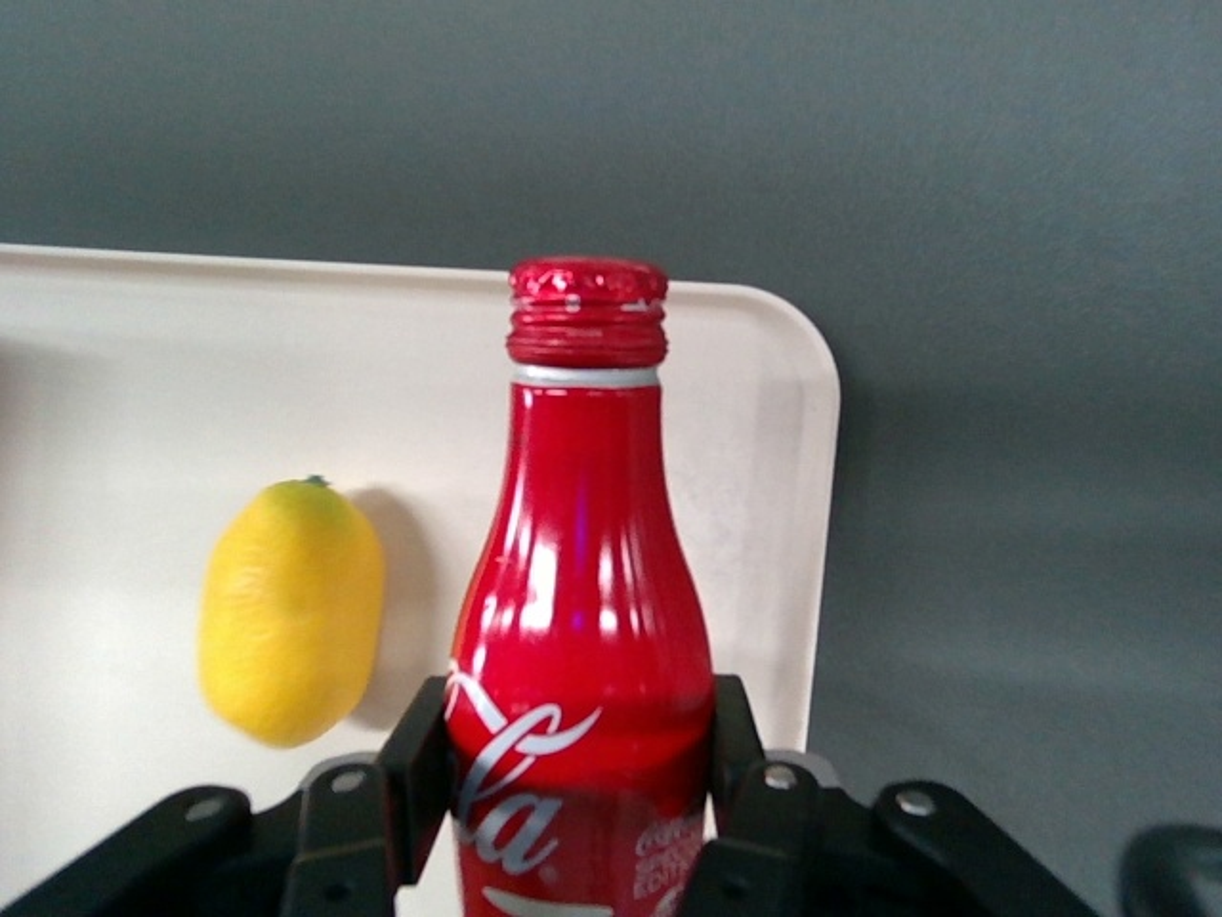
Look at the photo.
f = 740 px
**Question:** Suppose the yellow lemon and the bottle @ (579, 702) swapped spots. In the image, which side of the bottle @ (579, 702) would the yellow lemon then be on: right or left?
**Answer:** right

**Question:** Which side, left or right, should the arm veer to avoid clipping the tray @ (172, 383)?
**Answer:** right

**Question:** Which side edge, left or right, could the yellow lemon reach only after the longer sideways trip?
**Answer:** right

**Question:** Were the two exactly the same model, which would appear bigger in this gripper's view, the yellow lemon or the bottle @ (579, 702)?
**Answer:** the bottle

**Question:** Which half of the photo could be discarded by mistake without losing the part of the tray @ (172, 383), left or right?
**Answer:** right

**Question:** If the bottle @ (579, 702) were moved to exactly where the yellow lemon is, would it look smaller in the photo?
**Answer:** yes

